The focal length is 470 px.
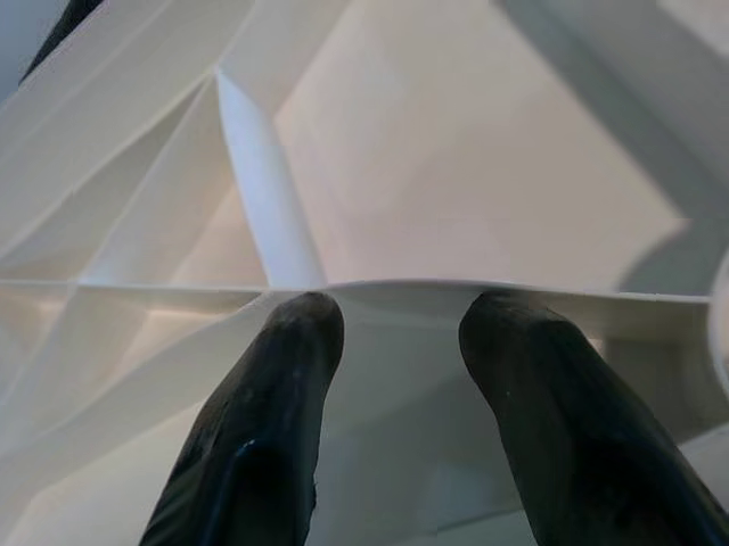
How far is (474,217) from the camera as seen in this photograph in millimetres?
126

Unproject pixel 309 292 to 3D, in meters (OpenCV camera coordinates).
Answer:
(-0.013, 0.005, 0.107)

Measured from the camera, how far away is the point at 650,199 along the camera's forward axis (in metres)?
0.107

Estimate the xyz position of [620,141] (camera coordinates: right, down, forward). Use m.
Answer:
(0.063, -0.032, 0.115)

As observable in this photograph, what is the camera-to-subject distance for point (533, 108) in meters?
0.130

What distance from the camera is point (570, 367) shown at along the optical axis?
0.215 ft

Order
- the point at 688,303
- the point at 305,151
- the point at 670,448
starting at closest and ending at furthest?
the point at 670,448 < the point at 688,303 < the point at 305,151

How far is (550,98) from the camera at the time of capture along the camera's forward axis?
0.128 metres

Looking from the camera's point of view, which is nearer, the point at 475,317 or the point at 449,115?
the point at 475,317

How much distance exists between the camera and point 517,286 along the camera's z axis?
3.92 inches

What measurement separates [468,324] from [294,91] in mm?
109

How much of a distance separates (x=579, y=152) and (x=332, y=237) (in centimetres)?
7.0

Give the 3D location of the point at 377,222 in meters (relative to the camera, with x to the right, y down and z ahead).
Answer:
(0.003, -0.013, 0.131)

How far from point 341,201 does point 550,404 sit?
0.093m

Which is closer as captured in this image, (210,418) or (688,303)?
(210,418)

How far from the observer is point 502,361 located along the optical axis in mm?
80

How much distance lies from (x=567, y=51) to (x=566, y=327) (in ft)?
0.304

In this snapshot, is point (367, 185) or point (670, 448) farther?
point (367, 185)

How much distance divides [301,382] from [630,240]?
0.081m

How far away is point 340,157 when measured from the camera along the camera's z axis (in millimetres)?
148

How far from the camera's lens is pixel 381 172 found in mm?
136

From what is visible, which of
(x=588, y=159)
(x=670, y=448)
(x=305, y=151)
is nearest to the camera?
(x=670, y=448)

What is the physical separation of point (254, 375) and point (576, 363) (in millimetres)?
46
